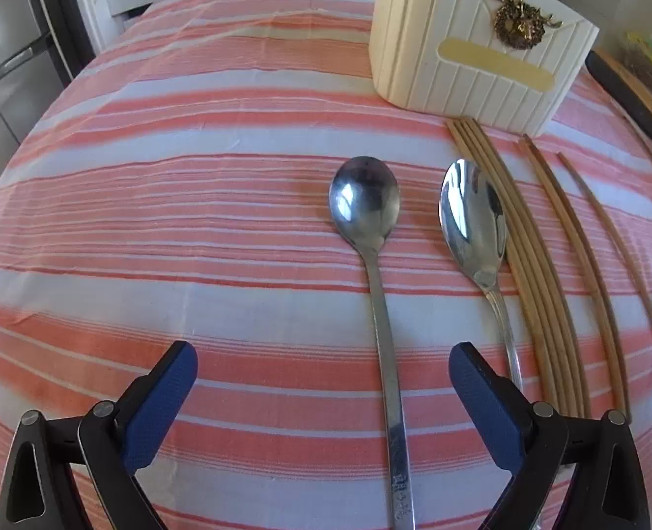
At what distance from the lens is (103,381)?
106mm

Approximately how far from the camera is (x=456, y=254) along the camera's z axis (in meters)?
0.138

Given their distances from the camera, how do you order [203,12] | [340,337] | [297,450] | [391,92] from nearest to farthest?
[297,450]
[340,337]
[391,92]
[203,12]

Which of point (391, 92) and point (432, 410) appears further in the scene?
point (391, 92)

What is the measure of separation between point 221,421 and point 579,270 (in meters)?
0.217

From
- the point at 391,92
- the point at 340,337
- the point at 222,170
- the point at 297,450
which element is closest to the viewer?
the point at 297,450

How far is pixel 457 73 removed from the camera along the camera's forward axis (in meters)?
0.161

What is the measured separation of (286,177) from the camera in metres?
0.161

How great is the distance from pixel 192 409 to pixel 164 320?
4.2 centimetres

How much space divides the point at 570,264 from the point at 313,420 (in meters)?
0.175

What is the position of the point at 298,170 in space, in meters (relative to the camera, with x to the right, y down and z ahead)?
(-0.015, -0.052, 0.163)

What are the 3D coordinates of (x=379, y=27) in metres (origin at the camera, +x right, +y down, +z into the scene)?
(0.042, -0.184, 0.181)

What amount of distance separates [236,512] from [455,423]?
0.099 meters

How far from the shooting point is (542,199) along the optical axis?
16.7 centimetres

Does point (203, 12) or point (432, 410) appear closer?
point (432, 410)

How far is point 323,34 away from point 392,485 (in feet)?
1.202

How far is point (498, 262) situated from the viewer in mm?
135

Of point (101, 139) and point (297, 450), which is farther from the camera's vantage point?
point (101, 139)

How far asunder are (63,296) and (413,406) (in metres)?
0.188

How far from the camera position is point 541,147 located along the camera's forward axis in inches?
7.63

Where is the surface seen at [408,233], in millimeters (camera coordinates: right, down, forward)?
(41, -16, 149)

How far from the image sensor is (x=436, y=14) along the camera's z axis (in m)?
0.127

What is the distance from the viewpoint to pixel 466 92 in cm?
17.4
